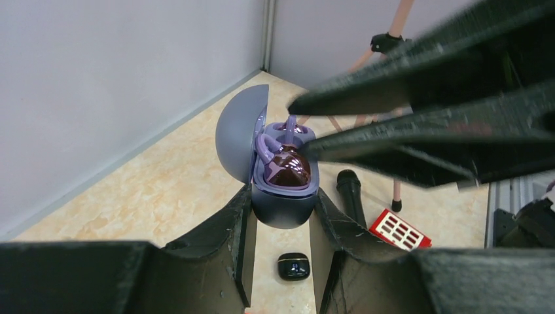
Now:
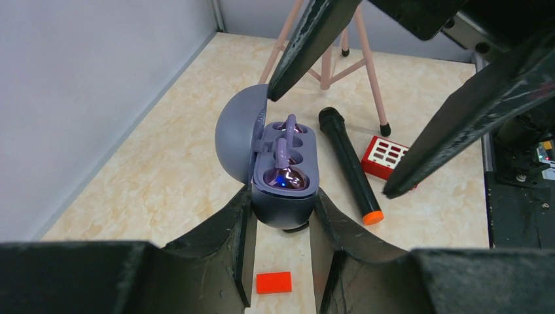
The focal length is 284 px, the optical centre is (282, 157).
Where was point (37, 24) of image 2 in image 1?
[120, 28]
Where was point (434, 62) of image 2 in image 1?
hidden
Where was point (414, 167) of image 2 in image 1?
moved
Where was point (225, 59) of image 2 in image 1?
hidden
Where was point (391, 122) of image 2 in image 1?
[403, 199]
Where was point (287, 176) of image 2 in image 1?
moved
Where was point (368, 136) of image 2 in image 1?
[379, 207]
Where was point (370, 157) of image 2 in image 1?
[378, 229]
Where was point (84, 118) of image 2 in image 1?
[124, 115]
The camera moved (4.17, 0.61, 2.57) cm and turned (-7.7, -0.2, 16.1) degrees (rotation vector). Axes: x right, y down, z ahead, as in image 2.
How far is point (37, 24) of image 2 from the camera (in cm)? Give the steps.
In image 1: (120, 28)
Lens distortion: small
With the camera's turn undone = (120, 28) rotated by (7.7, 0.2, -16.1) degrees = (75, 34)
Disparity in x = 75 − 37 = 38 px
Pixels from centre = 75 − 282 = -207 px
Depth = (focal length × move right − pixels from centre × move ahead) / disparity = (284 × 4.17 − (-207) × 2.57) / 38 = (1184.28 − (-531.99)) / 38 = 1716.27 / 38 = 45.2 cm
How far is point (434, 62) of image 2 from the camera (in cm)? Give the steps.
In image 1: hidden, so can't triangulate
Depth ≈ 69.5 cm
